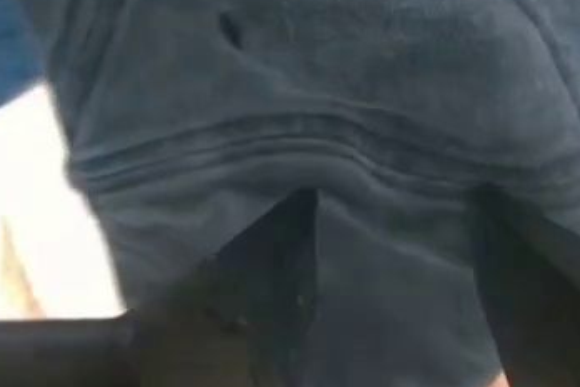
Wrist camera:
Estimate the left/right move needed to align the gripper with the dark hat at pixel [370, 34]. Measure in mm.
-> Left by 6 millimetres
The dark hat at pixel [370, 34]: how far in front of the fingers, along the direction the hand points (mm)?
-> 9 millimetres
Teleop check: in the wrist view, should I jog up or down to line up with the dark hat at pixel [370, 34], and how far?
Options: down by 34 millimetres | up by 34 millimetres
-> up by 34 millimetres
